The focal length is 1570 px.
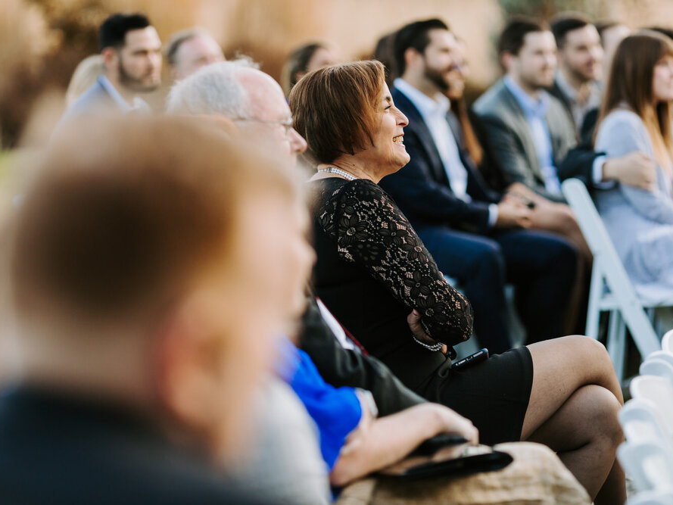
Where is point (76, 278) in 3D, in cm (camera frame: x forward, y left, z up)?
(128, 21, -2)

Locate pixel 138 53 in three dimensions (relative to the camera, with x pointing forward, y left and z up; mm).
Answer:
(11048, 1392, 1403)

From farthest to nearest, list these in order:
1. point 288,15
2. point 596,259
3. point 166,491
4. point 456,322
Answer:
1. point 288,15
2. point 596,259
3. point 456,322
4. point 166,491

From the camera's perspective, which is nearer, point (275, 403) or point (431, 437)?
point (275, 403)

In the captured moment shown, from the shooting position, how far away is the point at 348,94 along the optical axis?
489cm

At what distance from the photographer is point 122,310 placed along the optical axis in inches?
50.3

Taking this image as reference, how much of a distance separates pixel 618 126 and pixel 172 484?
769 cm

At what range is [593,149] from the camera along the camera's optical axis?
909 centimetres

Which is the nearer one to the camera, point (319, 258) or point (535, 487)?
point (535, 487)

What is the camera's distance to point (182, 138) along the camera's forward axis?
1.36 meters

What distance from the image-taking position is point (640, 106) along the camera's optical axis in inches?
344

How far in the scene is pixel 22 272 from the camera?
51.7 inches

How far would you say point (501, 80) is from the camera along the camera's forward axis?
12.1 meters

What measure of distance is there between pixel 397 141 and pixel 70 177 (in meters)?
3.93

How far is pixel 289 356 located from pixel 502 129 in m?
8.26

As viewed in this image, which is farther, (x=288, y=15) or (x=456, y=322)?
(x=288, y=15)

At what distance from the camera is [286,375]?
301cm

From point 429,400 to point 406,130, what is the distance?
4.83m

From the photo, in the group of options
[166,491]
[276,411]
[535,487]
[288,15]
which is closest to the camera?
[166,491]

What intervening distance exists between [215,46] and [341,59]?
130 centimetres

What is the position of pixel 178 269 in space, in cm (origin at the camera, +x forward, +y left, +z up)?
(128, 13, -1)

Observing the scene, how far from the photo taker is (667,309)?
8.50 m

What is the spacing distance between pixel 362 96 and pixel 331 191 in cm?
40
